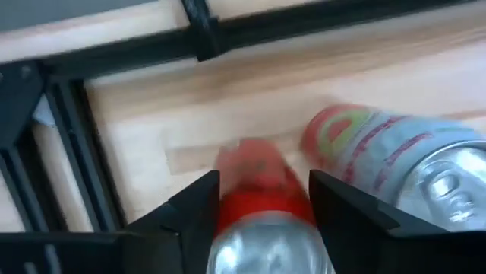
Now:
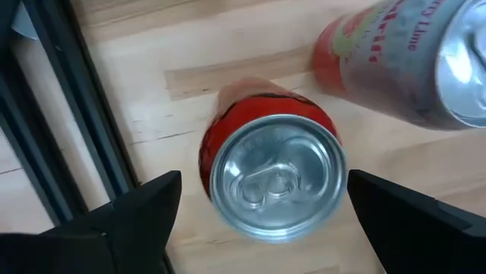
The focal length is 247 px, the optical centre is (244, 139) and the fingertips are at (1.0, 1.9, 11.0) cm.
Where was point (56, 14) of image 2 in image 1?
[72, 103]
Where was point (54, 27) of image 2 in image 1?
[69, 115]
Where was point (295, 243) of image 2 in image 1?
out of view
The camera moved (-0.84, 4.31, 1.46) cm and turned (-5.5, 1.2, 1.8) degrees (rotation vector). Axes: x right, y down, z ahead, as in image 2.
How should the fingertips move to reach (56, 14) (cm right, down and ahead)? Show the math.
In image 1: (72, 103)
Lens distortion: small
Without the rotation = (72, 103) rotated by (5.5, -1.2, -1.8) degrees = (60, 83)
Disparity in y = 83 - 14 = 69 px
Pixels from centre = 83 - 139 = -56 px
Depth = (focal length * move down - pixels from centre * move ahead) / disparity = (247 * 4.31 - (-56) * 1.46) / 69 = (1064.57 - (-81.76)) / 69 = 1146.33 / 69 = 16.6 cm
Right of the camera: about -12.8 cm
Down from the camera: about -8.6 cm
Offset = (right, down, depth) - fingertips = (-12.8, -8.6, 16.6) - (1.0, 1.9, 11.0) = (-13.8, -10.5, 5.6) cm
If I closed now, would that point be between the fingertips? no
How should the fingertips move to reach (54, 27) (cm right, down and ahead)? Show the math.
In image 1: (69, 115)
Lens distortion: small
Without the rotation = (69, 115) rotated by (5.5, -1.2, -1.8) degrees = (58, 96)
Disparity in y = 96 - 27 = 69 px
Pixels from centre = 96 - 139 = -43 px
Depth = (focal length * move down - pixels from centre * move ahead) / disparity = (247 * 4.31 - (-43) * 1.46) / 69 = (1064.57 - (-62.78)) / 69 = 1127.35 / 69 = 16.3 cm
Right of the camera: about -12.8 cm
Down from the camera: about -7.4 cm
Offset = (right, down, depth) - fingertips = (-12.8, -7.4, 16.3) - (1.0, 1.9, 11.0) = (-13.8, -9.3, 5.3) cm
If I closed now, would that point be between the fingertips? no
